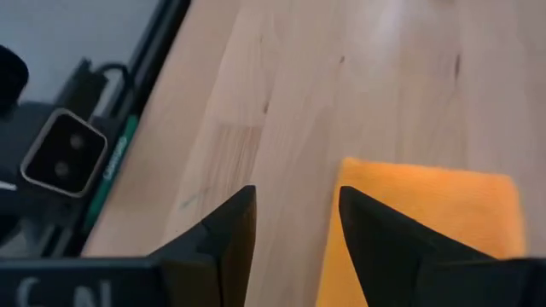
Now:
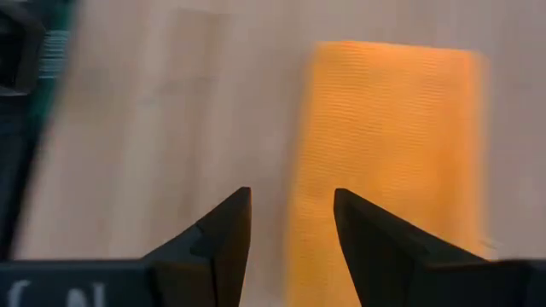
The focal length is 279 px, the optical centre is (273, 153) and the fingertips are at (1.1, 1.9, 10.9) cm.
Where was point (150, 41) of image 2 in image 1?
[196, 149]
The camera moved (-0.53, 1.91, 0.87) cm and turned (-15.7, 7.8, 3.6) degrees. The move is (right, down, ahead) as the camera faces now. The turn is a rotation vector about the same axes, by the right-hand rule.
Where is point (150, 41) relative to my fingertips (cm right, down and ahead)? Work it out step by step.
Same point in image 1: (196, 149)
Lens distortion: small
Without the rotation = (196, 149) rotated by (15.7, -7.8, -3.6) degrees = (146, 75)
Parallax in y = 75 - 41 = 34 px
Pixels from centre = 75 - 153 = -78 px
Depth = (focal length * move down - pixels from centre * move ahead) / parallax = (279 * 1.91 - (-78) * 0.87) / 34 = (532.89 - (-67.86)) / 34 = 600.75 / 34 = 17.7 cm
Right of the camera = (x - centre x) * depth / focal length = (150 - 273) * 17.7 / 279 = -7.8 cm
Down from the camera = (y - centre y) * depth / focal length = (41 - 153) * 17.7 / 279 = -7.1 cm
From the fingertips = (right, down, depth) - fingertips = (-7.8, -7.1, 17.7) - (1.1, 1.9, 10.9) = (-8.9, -9.0, 6.8) cm
Between the fingers? no
